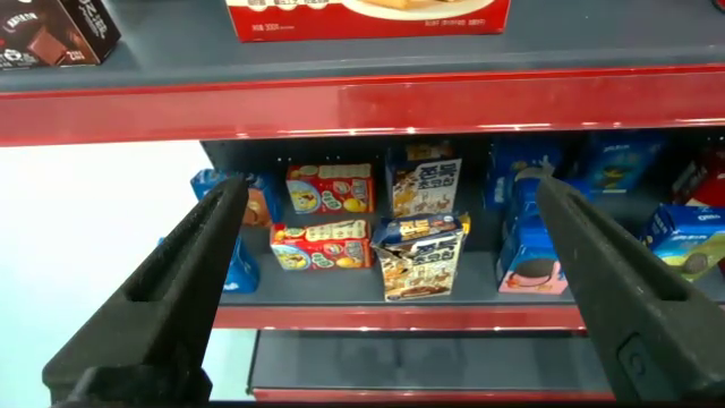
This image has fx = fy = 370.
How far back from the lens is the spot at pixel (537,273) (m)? ~0.55 m.
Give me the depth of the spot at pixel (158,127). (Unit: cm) ~29 cm.
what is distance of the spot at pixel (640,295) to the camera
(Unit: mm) ~80 mm.
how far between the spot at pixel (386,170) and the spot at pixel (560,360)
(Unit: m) ~0.63 m.
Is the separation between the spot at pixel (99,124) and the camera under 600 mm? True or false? True.
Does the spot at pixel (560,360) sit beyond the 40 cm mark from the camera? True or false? True.
